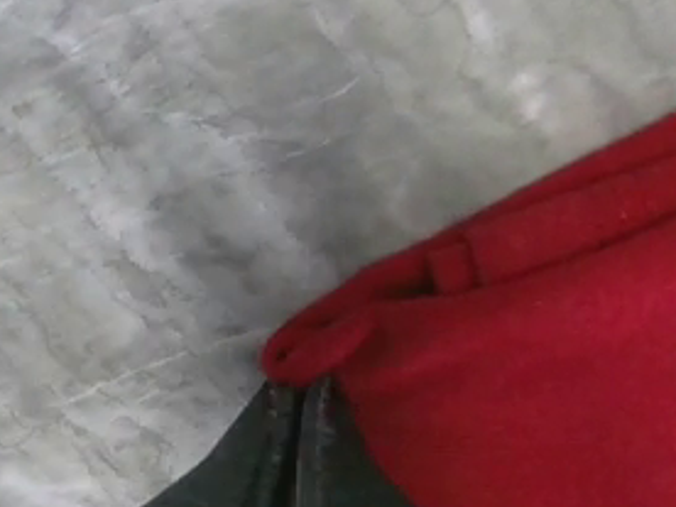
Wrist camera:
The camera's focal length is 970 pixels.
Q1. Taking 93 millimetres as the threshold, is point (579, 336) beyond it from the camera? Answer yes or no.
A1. Yes

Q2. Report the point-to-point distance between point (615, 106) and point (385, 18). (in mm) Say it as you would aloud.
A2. Thirty-six millimetres

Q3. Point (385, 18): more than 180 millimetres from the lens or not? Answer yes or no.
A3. No

